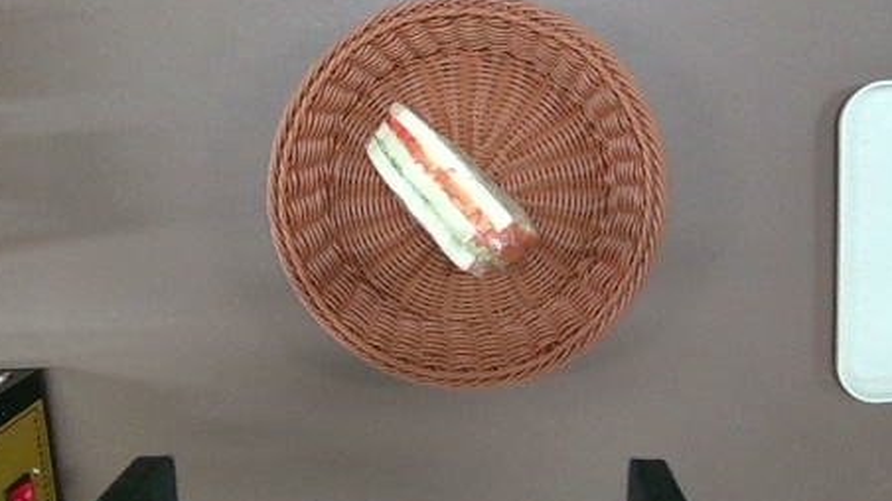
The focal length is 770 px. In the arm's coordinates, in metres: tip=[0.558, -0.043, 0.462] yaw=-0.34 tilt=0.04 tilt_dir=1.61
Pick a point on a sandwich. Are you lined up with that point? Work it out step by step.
Sandwich: pixel (450, 192)
Where the gripper would land: (451, 238)
Offset right in the picture: about 0.000 m
Offset up in the picture: about 0.029 m
Picture right, in the arm's axes = (cos(yaw), sin(yaw)) = (cos(-0.34), sin(-0.34)) = (0.943, -0.333)
Picture up, in the arm's axes = (-sin(yaw), cos(yaw)) = (0.333, 0.943)
Move = offset right * picture right + offset up * picture up = 0.000 * (0.943, -0.333) + 0.029 * (0.333, 0.943) = (0.010, 0.027) m
Target = tip + move = (0.558, -0.043) + (0.010, 0.027) = (0.568, -0.016) m
Length of the move = sqrt(0.010^2 + 0.027^2) = 0.029 m
Lined up (within 0.02 m)? 0.029 >= 0.02, so no
